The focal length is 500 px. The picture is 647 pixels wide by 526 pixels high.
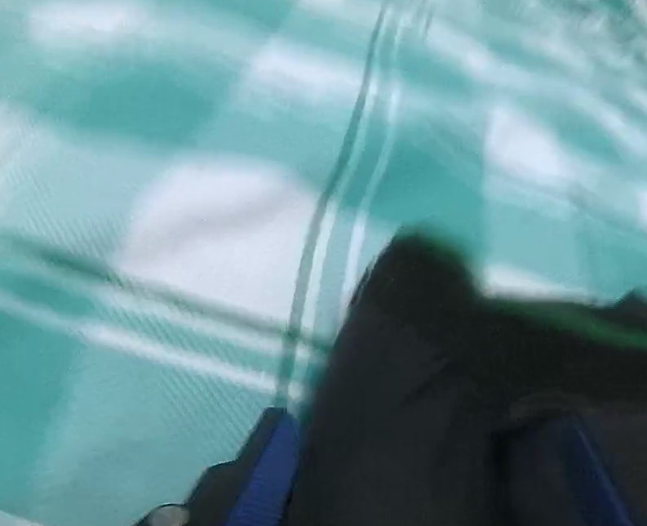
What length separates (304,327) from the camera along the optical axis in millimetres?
205

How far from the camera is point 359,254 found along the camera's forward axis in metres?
0.24

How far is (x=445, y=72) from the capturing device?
1.339 feet

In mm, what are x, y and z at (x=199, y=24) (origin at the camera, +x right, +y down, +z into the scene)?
(-98, -174, 337)

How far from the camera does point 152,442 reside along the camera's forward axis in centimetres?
15.9

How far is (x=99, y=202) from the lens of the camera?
0.21 meters

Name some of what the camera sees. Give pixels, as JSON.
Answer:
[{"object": "dark jacket", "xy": [513, 369]}]

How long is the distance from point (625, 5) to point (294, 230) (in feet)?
3.96

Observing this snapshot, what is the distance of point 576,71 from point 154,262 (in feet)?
1.95

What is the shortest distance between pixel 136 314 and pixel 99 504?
2.84 inches

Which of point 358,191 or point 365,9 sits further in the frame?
point 365,9

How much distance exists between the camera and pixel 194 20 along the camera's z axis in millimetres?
340

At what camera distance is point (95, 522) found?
13.6 cm

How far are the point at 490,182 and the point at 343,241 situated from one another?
130 mm

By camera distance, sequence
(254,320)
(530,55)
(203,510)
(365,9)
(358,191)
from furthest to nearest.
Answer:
(530,55) → (365,9) → (358,191) → (254,320) → (203,510)

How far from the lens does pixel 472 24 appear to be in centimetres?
54.0

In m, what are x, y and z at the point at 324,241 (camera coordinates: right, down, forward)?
(0.000, -0.010, 0.236)

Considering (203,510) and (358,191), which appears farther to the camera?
(358,191)
